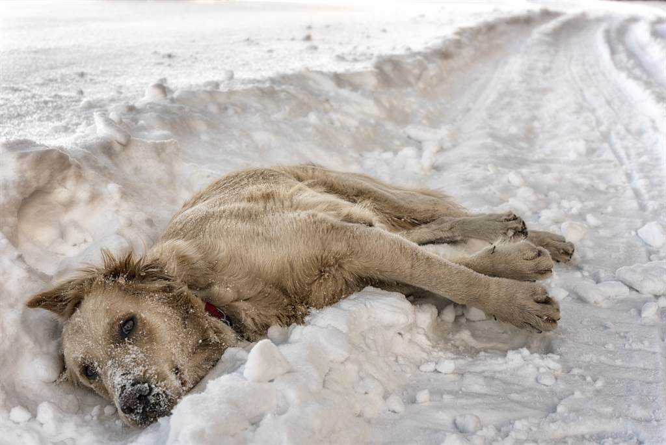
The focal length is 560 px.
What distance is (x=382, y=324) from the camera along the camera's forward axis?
9.25ft

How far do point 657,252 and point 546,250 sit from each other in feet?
2.53

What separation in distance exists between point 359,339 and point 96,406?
1286 millimetres

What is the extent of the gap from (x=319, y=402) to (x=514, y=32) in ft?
36.9

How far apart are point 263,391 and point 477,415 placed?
89 centimetres

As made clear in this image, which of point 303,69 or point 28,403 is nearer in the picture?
point 28,403

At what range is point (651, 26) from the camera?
37.3ft

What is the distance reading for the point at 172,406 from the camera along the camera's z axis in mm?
2414

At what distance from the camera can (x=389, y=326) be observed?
2.83 meters

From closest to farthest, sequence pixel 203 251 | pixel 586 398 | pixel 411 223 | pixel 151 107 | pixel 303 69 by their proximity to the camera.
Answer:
1. pixel 586 398
2. pixel 203 251
3. pixel 411 223
4. pixel 151 107
5. pixel 303 69

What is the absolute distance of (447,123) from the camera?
636cm

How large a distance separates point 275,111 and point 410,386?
379 centimetres

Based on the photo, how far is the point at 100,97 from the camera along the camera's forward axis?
5.41m

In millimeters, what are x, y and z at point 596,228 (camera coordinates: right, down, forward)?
(1853, 43, 3957)

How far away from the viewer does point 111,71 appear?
656cm

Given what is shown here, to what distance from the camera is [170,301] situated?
2814mm

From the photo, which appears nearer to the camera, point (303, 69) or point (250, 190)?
point (250, 190)

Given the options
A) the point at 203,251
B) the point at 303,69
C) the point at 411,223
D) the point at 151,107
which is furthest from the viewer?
the point at 303,69

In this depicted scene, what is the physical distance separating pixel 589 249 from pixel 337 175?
1839 mm

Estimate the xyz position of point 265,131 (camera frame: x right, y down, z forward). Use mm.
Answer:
(-648, -872, 5371)

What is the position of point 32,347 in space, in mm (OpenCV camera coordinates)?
(-1446, 599, 2707)

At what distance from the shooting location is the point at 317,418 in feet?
6.91

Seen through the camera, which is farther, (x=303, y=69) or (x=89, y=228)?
(x=303, y=69)
